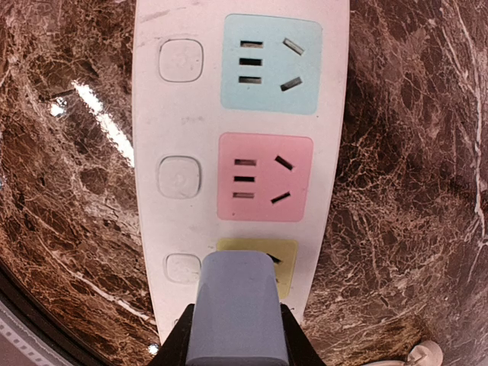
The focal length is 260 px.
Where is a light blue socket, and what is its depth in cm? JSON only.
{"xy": [284, 65], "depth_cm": 8.2}
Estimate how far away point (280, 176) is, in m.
0.095
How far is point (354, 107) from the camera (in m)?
0.116
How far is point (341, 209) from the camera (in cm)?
13.4
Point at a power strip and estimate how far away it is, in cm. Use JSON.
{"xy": [239, 80], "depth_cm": 8.3}
